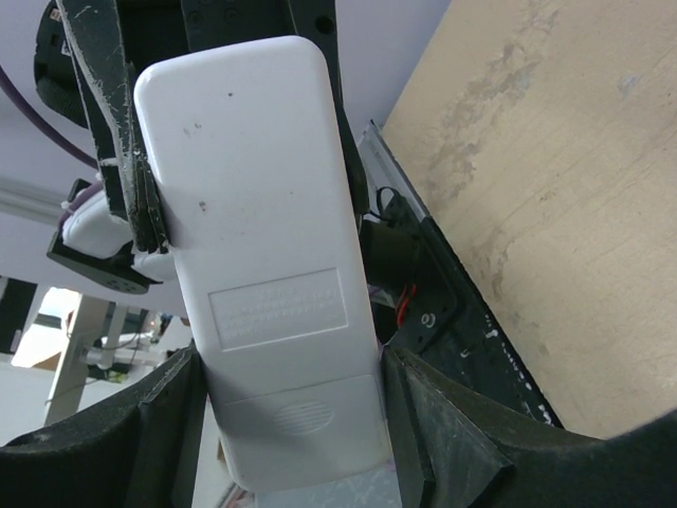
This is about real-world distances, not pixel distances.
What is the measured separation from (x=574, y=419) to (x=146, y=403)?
28.4 cm

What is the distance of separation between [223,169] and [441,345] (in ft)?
1.108

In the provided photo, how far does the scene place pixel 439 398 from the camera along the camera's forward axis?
9.1cm

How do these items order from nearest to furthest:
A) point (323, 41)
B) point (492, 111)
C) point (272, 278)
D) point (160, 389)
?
point (160, 389) → point (272, 278) → point (323, 41) → point (492, 111)

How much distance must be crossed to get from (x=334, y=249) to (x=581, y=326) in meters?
0.242

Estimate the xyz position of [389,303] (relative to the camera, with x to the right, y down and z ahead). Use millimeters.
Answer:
(54, 53, 501)

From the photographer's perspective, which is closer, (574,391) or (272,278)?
(272,278)

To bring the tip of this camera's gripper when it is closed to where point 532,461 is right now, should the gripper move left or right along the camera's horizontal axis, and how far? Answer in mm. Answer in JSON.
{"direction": "right", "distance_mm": 35}

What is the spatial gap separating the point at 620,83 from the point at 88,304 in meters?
1.124

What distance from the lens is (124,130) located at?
0.456 feet

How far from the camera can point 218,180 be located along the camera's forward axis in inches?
4.73

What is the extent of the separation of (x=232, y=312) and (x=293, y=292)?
18 mm

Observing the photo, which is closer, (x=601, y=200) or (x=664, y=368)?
(x=664, y=368)

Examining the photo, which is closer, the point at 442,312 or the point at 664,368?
the point at 664,368

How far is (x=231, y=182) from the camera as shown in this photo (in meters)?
0.120

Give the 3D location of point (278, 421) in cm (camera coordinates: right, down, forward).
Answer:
(-1.8, 4.9, 13.2)

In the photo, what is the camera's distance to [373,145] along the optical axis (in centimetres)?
67.3

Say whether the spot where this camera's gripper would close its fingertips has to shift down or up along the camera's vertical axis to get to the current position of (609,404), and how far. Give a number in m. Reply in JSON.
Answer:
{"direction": "down", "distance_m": 0.059}

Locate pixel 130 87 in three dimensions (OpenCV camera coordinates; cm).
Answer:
(-7.0, -5.6, 15.1)

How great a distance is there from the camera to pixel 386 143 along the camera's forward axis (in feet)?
2.118

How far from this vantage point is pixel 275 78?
0.391 feet

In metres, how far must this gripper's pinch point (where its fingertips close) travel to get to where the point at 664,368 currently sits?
0.216

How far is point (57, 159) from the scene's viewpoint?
68.5 cm

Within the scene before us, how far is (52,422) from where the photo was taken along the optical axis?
95.8 centimetres

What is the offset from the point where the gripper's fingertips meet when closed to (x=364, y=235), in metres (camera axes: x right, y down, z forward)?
(0.038, -0.046, 0.310)

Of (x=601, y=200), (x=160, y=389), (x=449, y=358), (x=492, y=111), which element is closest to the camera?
(x=160, y=389)

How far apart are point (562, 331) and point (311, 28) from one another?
9.93 inches
